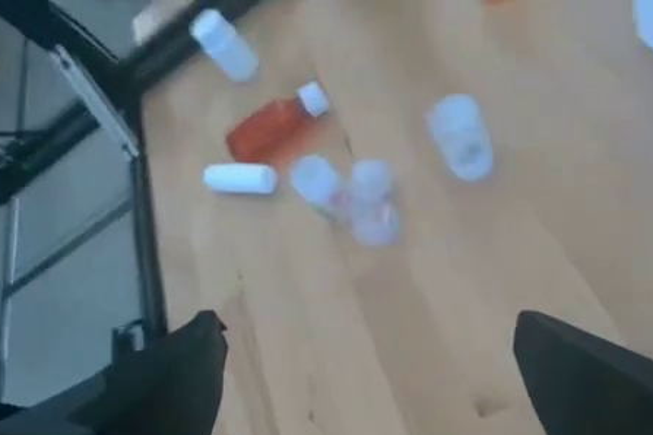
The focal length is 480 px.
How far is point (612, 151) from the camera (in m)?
0.31
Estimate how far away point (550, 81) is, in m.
0.35
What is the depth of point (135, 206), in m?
0.54
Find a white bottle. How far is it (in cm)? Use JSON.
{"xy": [216, 35], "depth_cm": 48.5}
